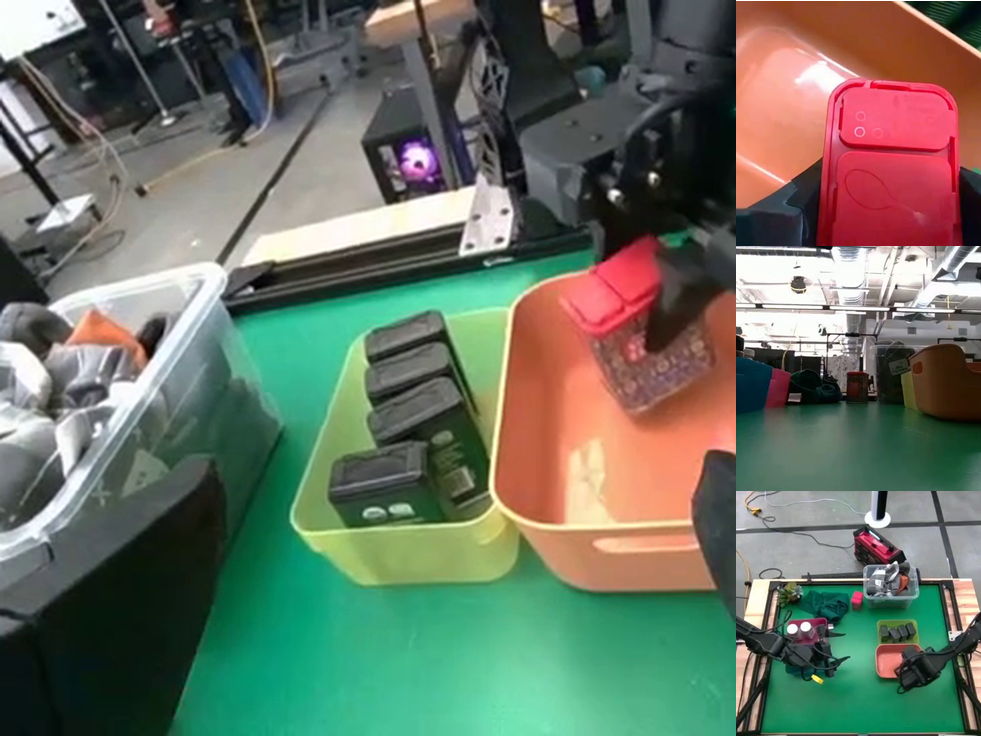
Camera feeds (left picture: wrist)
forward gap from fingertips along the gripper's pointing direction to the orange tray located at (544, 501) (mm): 254
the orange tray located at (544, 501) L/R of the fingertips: right
